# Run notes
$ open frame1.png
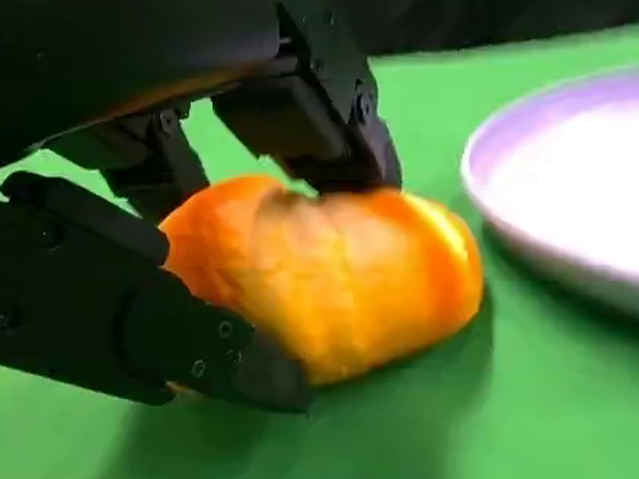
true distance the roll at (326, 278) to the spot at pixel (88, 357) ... 2.2 inches
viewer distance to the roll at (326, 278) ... 5.2 inches
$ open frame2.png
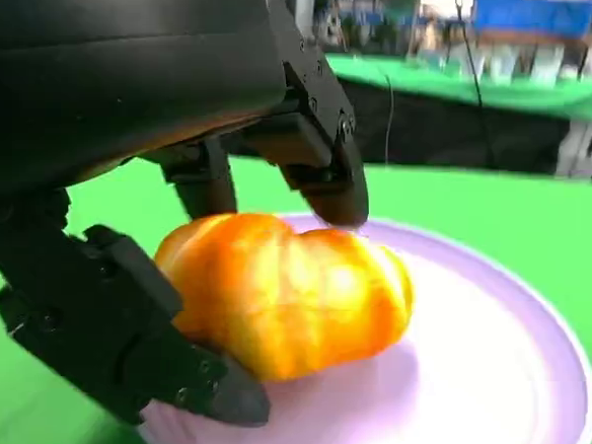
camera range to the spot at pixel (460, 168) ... 34.7 inches
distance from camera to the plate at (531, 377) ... 6.7 inches
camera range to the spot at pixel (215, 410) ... 4.4 inches
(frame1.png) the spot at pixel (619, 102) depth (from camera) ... 10.5 inches
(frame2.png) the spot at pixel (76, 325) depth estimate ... 3.3 inches
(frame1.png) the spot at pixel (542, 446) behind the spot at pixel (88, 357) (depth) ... 1.2 inches
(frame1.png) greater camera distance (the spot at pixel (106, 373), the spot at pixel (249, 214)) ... the spot at pixel (249, 214)
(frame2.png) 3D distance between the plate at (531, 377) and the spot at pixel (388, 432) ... 2.8 inches
